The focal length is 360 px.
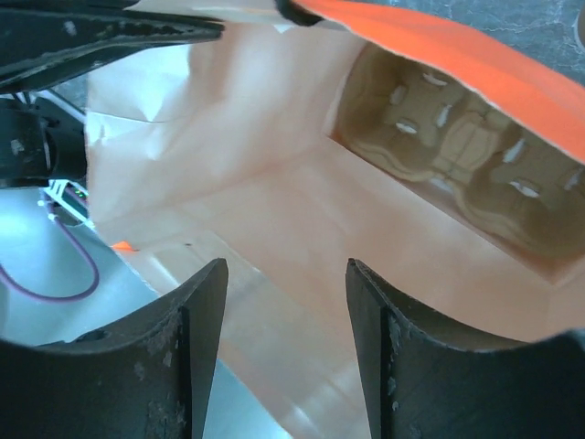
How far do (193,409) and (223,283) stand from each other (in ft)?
0.17

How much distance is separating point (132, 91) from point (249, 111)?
0.267 ft

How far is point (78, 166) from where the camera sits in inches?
17.16

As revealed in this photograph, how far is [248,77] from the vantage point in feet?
0.65

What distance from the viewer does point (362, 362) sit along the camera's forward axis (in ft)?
0.40

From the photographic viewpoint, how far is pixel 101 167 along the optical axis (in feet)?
0.52

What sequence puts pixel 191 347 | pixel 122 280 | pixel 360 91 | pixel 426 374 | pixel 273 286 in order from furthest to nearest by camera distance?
1. pixel 122 280
2. pixel 360 91
3. pixel 273 286
4. pixel 191 347
5. pixel 426 374

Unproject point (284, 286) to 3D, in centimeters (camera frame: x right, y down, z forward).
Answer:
(-0.3, 3.6, 19.2)

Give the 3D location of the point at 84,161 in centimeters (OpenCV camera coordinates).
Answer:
(-25.7, -7.3, 44.2)

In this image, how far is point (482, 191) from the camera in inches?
10.57

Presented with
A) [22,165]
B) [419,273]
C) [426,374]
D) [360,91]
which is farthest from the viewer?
[22,165]

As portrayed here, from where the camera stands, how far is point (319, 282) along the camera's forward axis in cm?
20.3

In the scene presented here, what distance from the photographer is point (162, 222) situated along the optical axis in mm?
192

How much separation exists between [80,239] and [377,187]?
42.2 cm

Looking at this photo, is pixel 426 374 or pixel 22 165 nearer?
pixel 426 374

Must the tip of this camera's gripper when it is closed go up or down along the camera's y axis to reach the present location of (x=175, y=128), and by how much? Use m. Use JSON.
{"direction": "up", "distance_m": 0.066}

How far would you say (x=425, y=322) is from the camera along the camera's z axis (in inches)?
3.35

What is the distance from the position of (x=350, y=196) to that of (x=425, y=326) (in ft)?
0.63

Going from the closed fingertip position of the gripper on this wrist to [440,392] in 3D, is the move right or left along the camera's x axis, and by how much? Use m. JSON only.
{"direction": "right", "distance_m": 0.027}

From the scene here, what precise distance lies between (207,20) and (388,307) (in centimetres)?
11.0

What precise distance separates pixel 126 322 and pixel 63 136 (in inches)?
16.55

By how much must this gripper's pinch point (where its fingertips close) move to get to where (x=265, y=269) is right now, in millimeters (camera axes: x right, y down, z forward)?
(-12, 6, 47)

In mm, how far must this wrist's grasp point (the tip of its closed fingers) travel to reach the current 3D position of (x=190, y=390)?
63

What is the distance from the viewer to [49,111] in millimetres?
461

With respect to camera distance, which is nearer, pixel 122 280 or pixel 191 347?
pixel 191 347

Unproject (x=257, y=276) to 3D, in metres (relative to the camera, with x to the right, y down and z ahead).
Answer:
(-0.018, 0.030, 0.190)

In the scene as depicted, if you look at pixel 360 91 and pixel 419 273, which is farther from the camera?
pixel 360 91
